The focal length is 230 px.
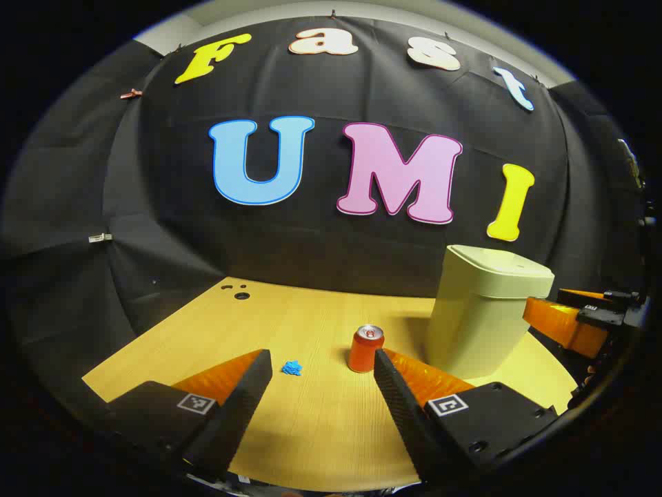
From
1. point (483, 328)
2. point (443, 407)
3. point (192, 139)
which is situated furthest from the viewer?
point (192, 139)

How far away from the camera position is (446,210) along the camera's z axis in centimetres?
60.0

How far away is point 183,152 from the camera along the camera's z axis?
607mm

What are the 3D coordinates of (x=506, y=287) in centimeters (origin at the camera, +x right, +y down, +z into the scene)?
(25.7, 6.2, 24.7)

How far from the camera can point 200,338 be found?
0.45 metres

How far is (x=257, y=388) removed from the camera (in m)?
0.11

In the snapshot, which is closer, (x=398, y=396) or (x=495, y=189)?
(x=398, y=396)

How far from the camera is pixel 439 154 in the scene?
0.54 m

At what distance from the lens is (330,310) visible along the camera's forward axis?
680 millimetres

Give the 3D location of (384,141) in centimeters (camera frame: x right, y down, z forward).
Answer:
(15.1, -34.6, 55.6)

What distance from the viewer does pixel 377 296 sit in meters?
0.80

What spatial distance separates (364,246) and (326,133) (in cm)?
40.9

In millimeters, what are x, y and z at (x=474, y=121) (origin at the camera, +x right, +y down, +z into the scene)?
(449, -456, 479)

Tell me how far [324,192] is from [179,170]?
55.4cm

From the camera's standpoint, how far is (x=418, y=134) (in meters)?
0.53

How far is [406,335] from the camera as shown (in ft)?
1.80

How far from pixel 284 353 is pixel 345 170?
1.859ft

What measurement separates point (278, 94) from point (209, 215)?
0.53 metres

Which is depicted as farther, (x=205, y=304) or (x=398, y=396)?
(x=205, y=304)

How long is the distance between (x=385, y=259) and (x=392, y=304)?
187mm

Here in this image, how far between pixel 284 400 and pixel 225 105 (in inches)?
36.73

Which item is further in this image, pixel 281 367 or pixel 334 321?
pixel 334 321

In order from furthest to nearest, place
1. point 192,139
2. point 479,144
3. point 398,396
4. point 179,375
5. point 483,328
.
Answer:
point 192,139, point 479,144, point 179,375, point 483,328, point 398,396
